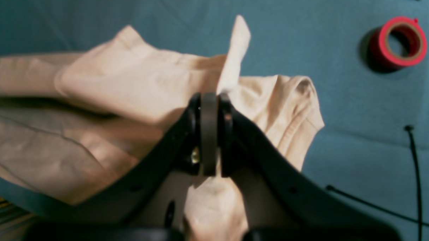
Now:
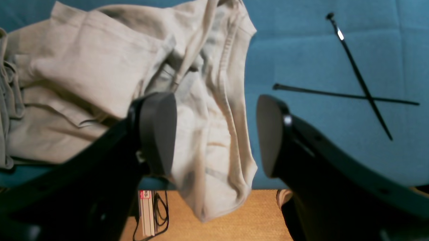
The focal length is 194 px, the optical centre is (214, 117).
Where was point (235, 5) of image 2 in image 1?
[305, 92]
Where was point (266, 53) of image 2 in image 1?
[326, 149]
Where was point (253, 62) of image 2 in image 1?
[310, 155]
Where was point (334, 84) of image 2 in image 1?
[392, 202]
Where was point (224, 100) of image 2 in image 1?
hidden
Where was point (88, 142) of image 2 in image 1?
hidden
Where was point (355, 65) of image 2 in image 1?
[420, 187]
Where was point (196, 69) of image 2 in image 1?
hidden
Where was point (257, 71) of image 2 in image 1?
[312, 166]
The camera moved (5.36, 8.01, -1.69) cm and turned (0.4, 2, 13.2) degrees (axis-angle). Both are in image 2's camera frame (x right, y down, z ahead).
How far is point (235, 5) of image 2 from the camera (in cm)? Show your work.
Same point in image 1: (305, 92)
Lens distortion: small
With the camera's turn undone = (305, 92) rotated by (-0.4, -2, -13.2) degrees = (289, 75)
Disparity in y = 75 − 5 = 70 px
Pixels from centre = 75 − 117 = -42 px
Depth = (focal length × move down − pixels from centre × move ahead) / disparity = (194 × 8.01 − (-42) × (-1.69)) / 70 = (1553.94 − 70.98) / 70 = 1482.96 / 70 = 21.2 cm
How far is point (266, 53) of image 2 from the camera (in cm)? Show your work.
Same point in image 1: (326, 149)
Lens distortion: small
With the camera's turn undone = (326, 149) rotated by (-0.4, -2, -13.2) degrees = (322, 125)
Disparity in y = 125 − 53 = 72 px
Pixels from centre = 125 − 117 = 8 px
Depth = (focal length × move down − pixels from centre × move ahead) / disparity = (194 × 8.01 − 8 × (-1.69)) / 72 = (1553.94 − (-13.52)) / 72 = 1567.46 / 72 = 21.8 cm
